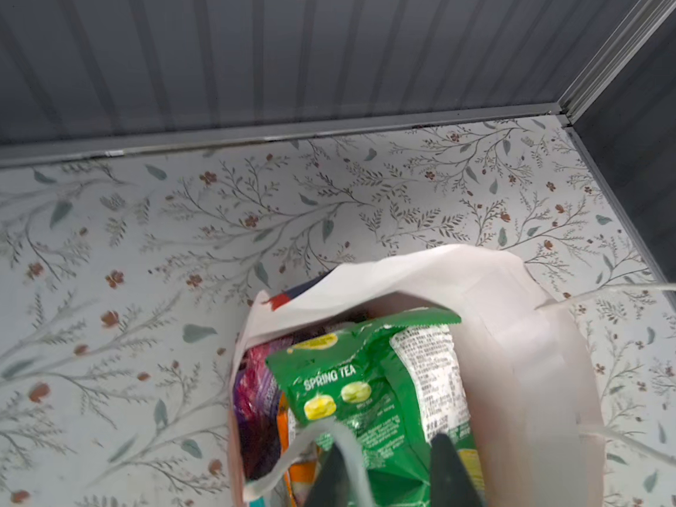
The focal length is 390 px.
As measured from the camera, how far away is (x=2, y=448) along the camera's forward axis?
1.221 ft

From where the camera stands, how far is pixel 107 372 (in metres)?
0.40

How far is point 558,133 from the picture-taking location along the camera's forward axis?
64.8 centimetres

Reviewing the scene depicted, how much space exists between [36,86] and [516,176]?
0.61 meters

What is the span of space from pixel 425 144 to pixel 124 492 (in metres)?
0.51

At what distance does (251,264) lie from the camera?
46.6 cm

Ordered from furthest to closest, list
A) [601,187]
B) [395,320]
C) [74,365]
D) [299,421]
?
1. [601,187]
2. [74,365]
3. [395,320]
4. [299,421]

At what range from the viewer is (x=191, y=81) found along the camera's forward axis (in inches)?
18.88

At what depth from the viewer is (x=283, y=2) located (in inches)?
16.62

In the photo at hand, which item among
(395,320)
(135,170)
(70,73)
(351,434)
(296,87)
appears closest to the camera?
(351,434)

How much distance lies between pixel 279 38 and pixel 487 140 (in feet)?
1.16

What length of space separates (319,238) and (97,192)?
0.809 ft

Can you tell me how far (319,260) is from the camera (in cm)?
48.1

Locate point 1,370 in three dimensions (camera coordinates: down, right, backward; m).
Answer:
(0.094, -0.290, -0.394)

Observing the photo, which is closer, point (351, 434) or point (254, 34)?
point (351, 434)

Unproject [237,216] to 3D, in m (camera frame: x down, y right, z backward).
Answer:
(-0.043, -0.116, -0.488)

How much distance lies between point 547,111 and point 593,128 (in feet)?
0.32

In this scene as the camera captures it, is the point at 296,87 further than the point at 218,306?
Yes

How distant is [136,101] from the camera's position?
488 millimetres

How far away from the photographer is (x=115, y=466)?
376 millimetres

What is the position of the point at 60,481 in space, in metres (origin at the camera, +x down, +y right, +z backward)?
(0.174, -0.224, -0.368)

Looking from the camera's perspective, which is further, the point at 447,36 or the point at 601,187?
the point at 601,187

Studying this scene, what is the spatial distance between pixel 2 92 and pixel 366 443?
49.2 centimetres
